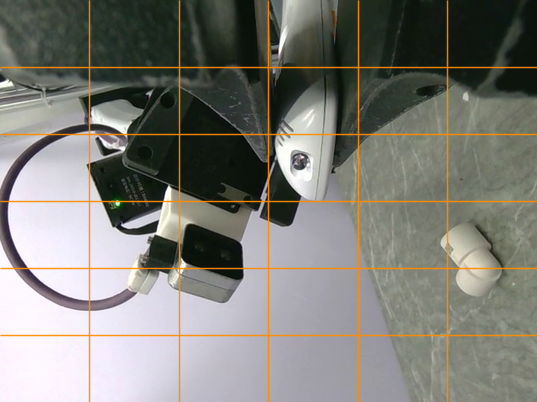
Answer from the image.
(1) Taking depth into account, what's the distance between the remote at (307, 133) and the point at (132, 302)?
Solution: 27.2 inches
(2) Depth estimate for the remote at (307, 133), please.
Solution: 4.2 inches
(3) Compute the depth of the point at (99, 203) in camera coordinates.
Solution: 31.0 inches
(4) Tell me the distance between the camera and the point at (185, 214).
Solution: 9.2 inches
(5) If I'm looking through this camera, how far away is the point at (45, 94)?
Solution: 30.3 inches
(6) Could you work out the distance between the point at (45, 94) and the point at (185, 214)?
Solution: 28.1 inches
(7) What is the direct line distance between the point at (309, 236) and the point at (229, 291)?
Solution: 21.4 inches
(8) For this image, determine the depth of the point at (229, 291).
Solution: 8.8 inches
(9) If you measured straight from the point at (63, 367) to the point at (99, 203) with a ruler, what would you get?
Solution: 12.6 inches
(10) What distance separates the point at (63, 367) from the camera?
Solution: 26.3 inches
